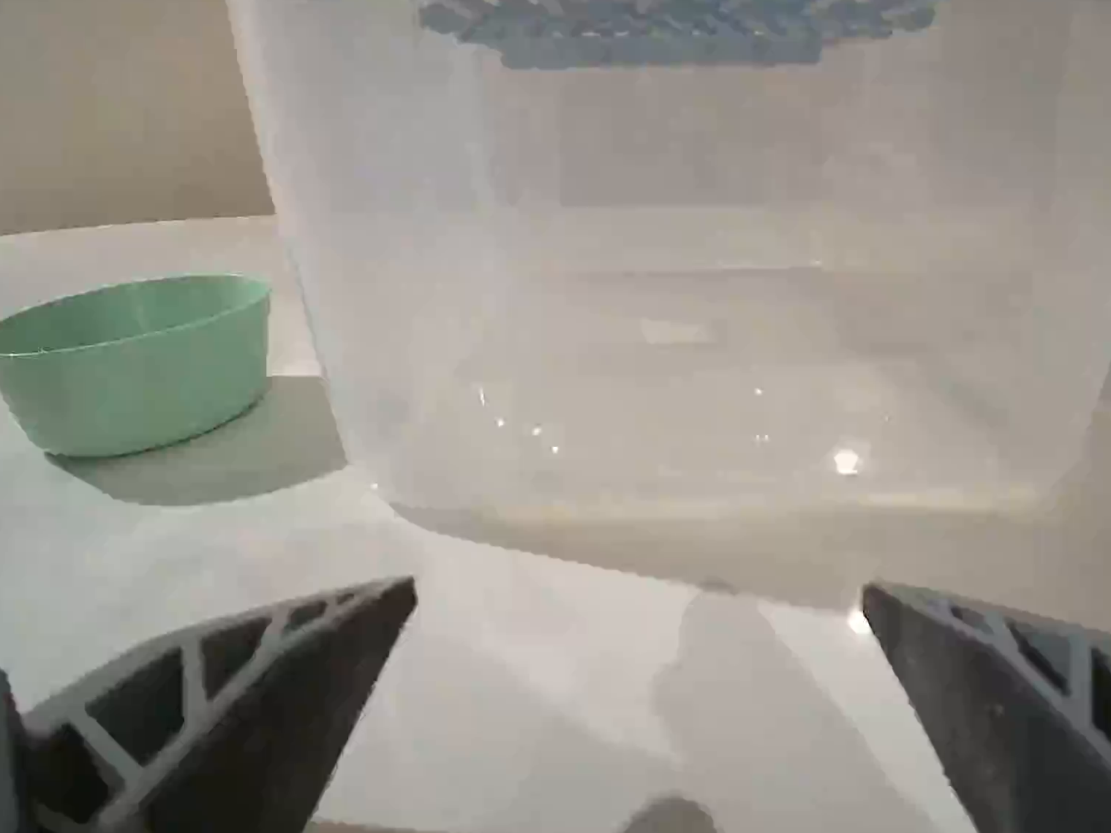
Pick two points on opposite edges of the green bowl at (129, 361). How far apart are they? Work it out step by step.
Real size ≈ 9.9 cm
Edge pixels: (5, 400), (268, 332)
Apparent size = √((268 - 5)² + (400 - 332)²) = 272 px
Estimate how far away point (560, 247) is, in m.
0.175
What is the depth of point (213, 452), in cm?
25.4
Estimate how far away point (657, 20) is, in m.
0.152
